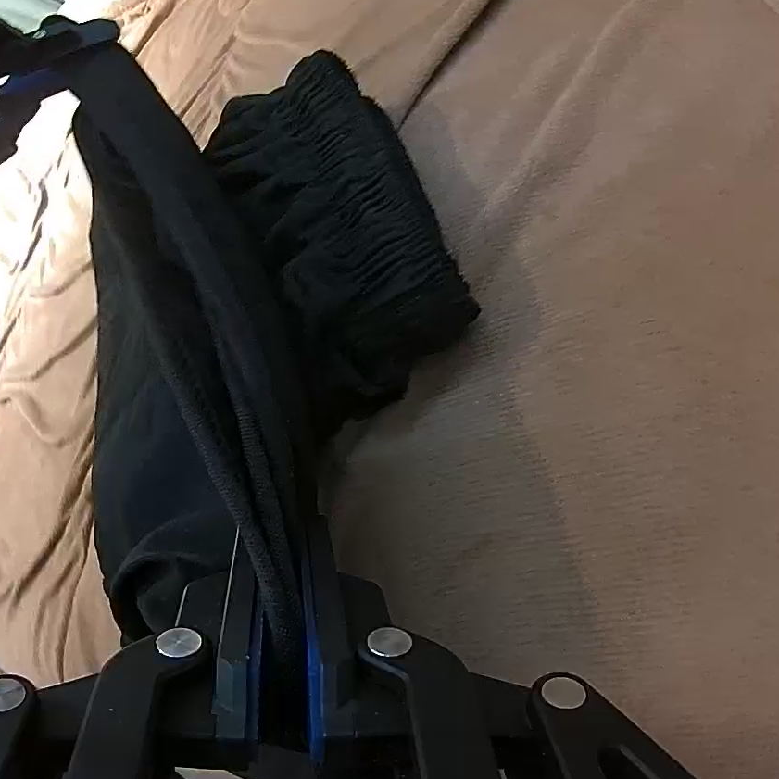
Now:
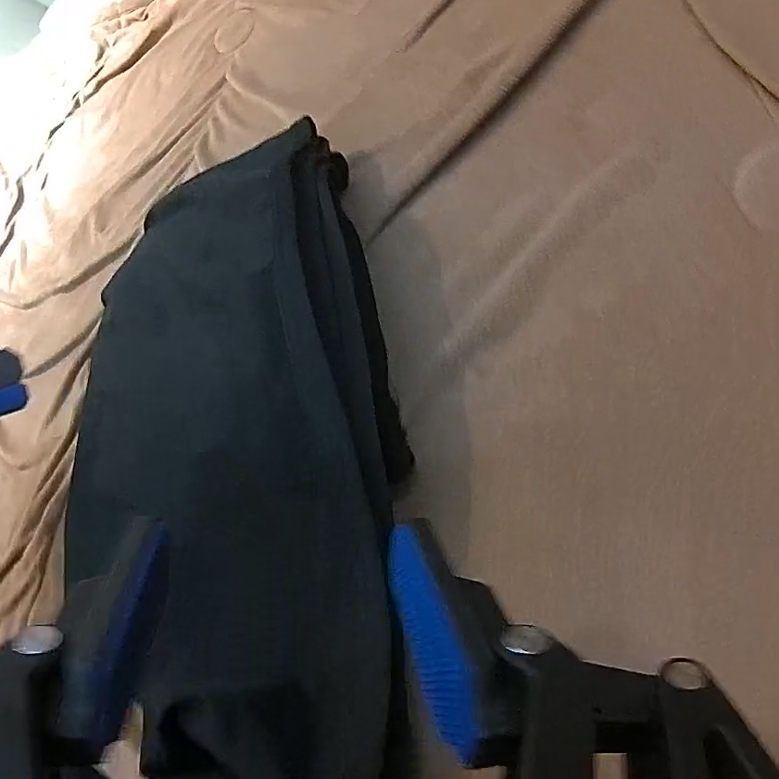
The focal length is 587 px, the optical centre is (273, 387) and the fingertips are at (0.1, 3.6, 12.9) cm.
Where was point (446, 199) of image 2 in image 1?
[474, 66]
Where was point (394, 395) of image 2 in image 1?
[452, 254]
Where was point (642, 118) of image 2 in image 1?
out of view
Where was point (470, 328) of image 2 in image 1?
[525, 171]
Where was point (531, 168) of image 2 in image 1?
[557, 19]
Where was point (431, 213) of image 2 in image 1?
[461, 82]
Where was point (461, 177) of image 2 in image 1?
[487, 43]
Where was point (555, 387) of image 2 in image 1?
[634, 209]
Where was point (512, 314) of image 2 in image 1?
[569, 147]
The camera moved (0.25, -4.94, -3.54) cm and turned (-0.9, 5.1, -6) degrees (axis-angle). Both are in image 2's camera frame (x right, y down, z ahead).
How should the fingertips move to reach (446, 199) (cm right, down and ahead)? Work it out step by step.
Match in image 1: (474, 66)
Lens distortion: too large to triangulate
Depth by eye ≈ 26.8 cm
Right of the camera ≈ 8.4 cm
Down from the camera ≈ -9.2 cm
From the fingertips = (right, down, depth) − fingertips = (8.4, -9.2, 26.8) − (0.1, 3.6, 12.9) = (8.3, -12.8, 13.9) cm
Between the fingers? no
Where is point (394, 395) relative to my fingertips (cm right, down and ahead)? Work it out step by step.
Match in image 1: (452, 254)
Lens distortion: small
Corrected for the turn = (452, 254) rotated by (0.9, -5.1, 6) degrees = (410, 264)
Parallax in y = 264 − 395 = -131 px
Pixels from centre = 264 − 387 = -123 px
Depth = (focal length × move down − pixels from centre × move ahead) ÷ parallax = (587 × (-4.94) − (-123) × (-3.54)) ÷ (-131) = (-2899.78 − 435.42) ÷ (-131) = -3335.2 ÷ (-131) = 25.5 cm
Right of the camera = (x − centre x) × depth ÷ focal length = (394 − 273) × 25.5 ÷ 587 = 5.3 cm
Down from the camera = (y − centre y) × depth ÷ focal length = (395 − 387) × 25.5 ÷ 587 = 0.3 cm
From the fingertips = (right, down, depth) − fingertips = (5.3, 0.3, 25.5) − (0.1, 3.6, 12.9) = (5.2, -3.3, 12.6) cm
Between the fingers? no
